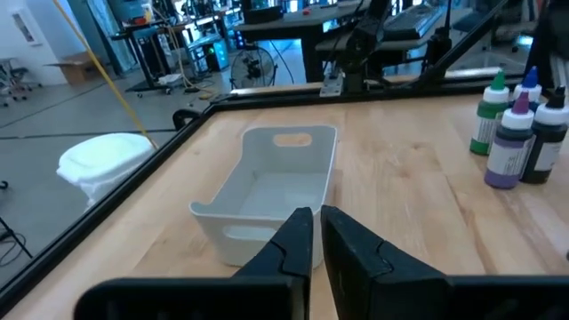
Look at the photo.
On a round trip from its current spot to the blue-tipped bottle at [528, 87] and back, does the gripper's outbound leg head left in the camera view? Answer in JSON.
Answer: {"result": "no"}
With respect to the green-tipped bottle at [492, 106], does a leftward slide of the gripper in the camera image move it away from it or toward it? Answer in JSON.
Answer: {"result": "away from it"}
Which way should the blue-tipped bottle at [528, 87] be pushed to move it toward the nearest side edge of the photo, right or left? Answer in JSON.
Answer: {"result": "right"}
